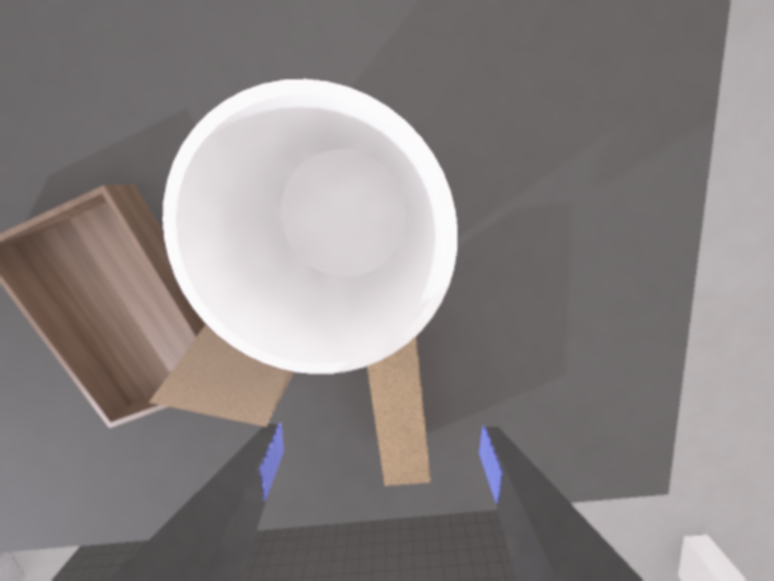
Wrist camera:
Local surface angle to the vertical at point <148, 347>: 90 deg
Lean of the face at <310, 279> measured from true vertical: 15 deg
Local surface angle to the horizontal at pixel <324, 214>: 0 deg
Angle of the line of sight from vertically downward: 18 deg
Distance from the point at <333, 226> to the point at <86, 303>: 14.9 centimetres
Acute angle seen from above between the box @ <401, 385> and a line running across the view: 83 deg
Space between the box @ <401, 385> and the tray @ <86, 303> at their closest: 8.1 centimetres
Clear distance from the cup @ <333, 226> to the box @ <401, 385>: 0.9 centimetres
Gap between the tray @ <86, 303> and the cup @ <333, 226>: 5.2 centimetres
